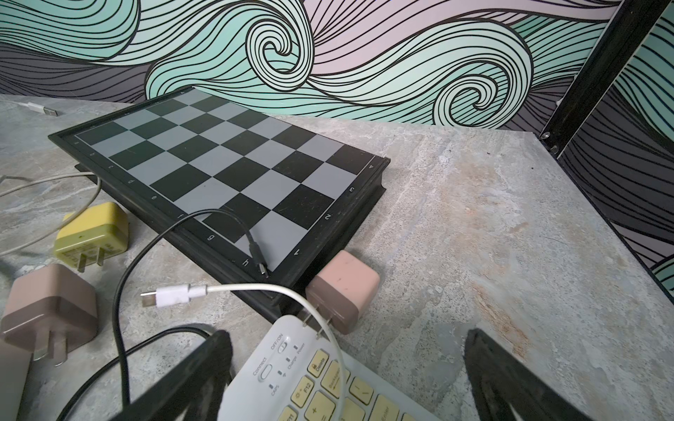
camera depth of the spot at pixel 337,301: 166 mm.
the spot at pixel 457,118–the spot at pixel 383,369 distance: 403 mm.
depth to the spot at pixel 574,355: 173 mm.
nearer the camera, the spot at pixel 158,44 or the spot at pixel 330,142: The spot at pixel 330,142.
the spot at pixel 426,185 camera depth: 292 mm.
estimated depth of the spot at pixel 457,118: 423 mm.
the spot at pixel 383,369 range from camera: 165 mm.
